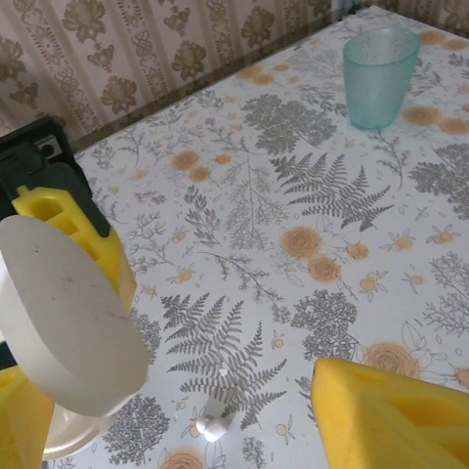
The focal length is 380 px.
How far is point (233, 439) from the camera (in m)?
0.315
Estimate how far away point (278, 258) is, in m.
0.408
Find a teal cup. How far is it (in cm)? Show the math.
Position in the image: (382, 70)
Edge pixels: (381, 29), (381, 127)
Apparent span = 127 − 29 = 98 px
Real span ≈ 11.1 cm
Depth = focal length × real span ÷ apparent span = 380 × 11.1 ÷ 98 = 43.0 cm
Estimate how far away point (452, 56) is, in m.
0.523
